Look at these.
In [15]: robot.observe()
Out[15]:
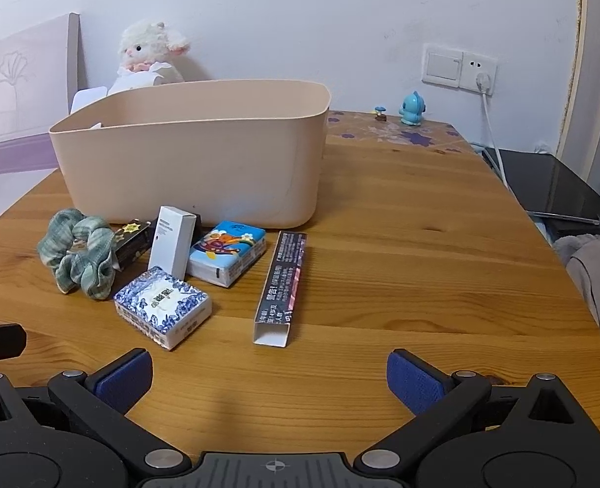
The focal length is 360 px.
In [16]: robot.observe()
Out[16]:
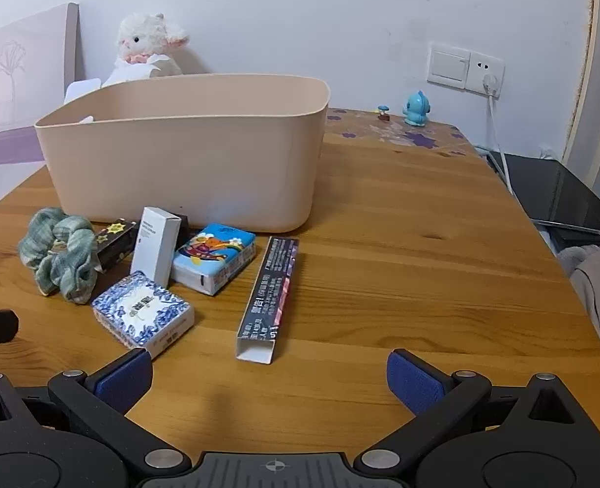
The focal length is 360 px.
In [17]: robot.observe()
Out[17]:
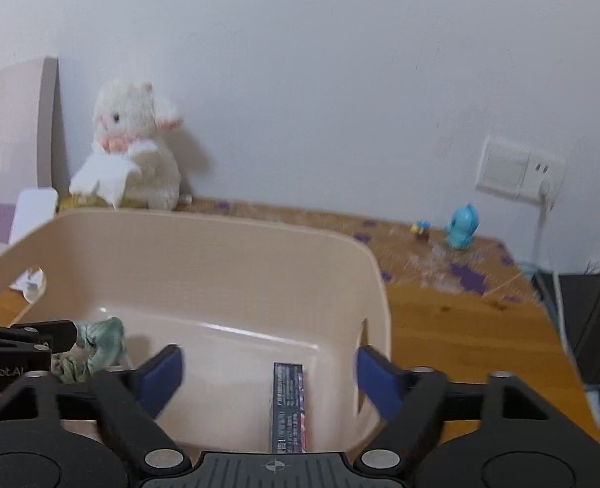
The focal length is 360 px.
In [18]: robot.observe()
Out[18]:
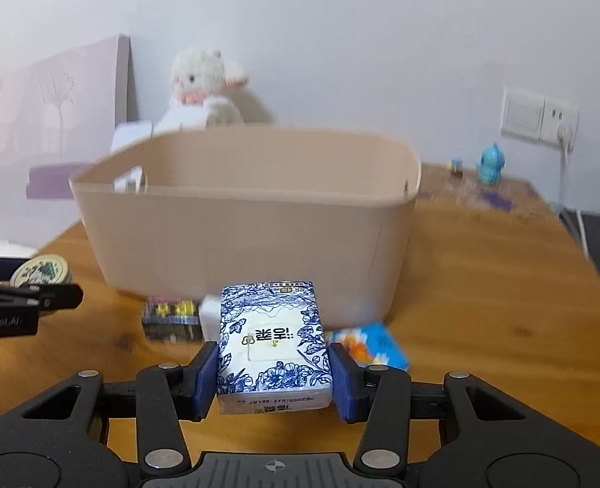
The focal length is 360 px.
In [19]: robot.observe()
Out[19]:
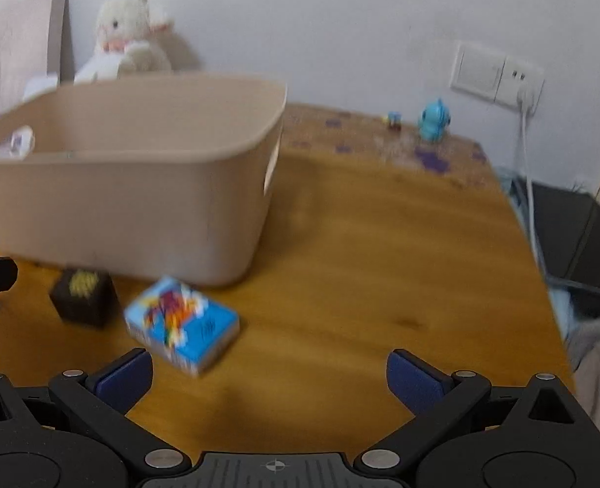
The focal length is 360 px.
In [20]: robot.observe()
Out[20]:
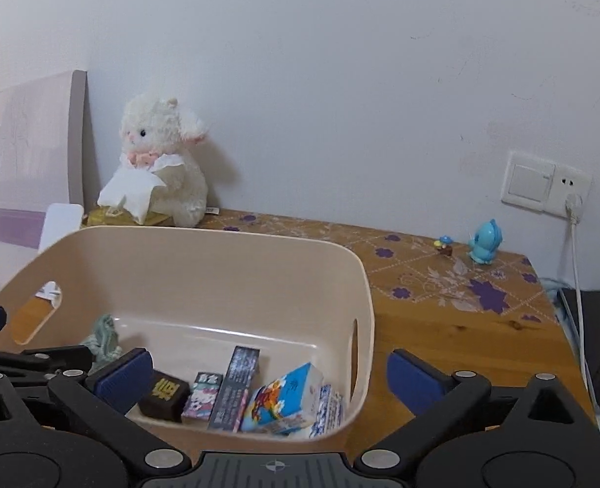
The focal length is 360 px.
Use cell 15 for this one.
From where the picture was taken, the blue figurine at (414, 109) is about 69.5 centimetres away.
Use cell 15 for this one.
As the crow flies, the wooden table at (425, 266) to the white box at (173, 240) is 22.6 centimetres.
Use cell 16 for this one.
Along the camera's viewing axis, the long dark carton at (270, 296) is 24.9 centimetres out.
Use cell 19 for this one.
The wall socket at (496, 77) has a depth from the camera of 53.7 centimetres.
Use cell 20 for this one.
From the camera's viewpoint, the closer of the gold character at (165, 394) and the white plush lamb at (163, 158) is the gold character.
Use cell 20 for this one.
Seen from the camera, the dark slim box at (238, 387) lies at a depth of 29.2 centimetres.
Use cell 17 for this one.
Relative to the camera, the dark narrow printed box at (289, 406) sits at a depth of 25.6 centimetres.
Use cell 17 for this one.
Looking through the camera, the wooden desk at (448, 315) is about 41.1 centimetres away.
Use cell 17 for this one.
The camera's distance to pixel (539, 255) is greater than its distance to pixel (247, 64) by 8.1 centimetres.
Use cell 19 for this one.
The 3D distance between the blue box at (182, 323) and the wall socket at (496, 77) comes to 63.4 centimetres.
